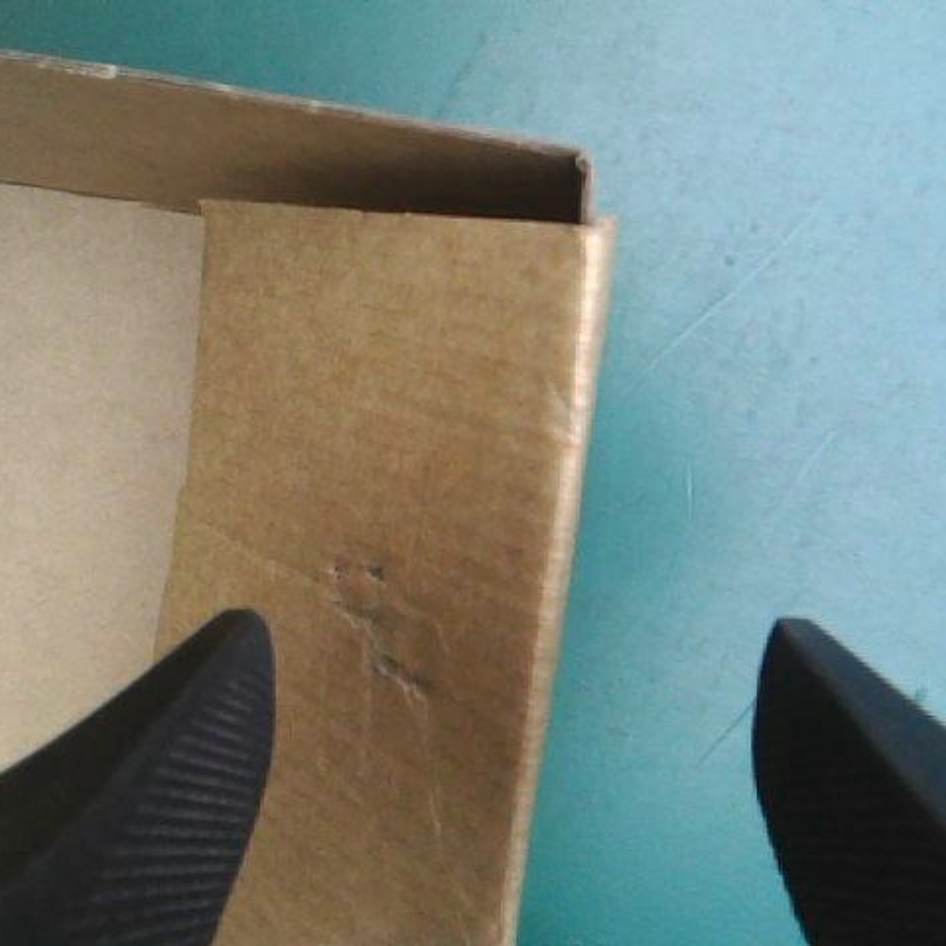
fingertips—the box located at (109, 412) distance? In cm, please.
approx. 16.2 centimeters
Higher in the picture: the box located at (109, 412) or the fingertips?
the box located at (109, 412)
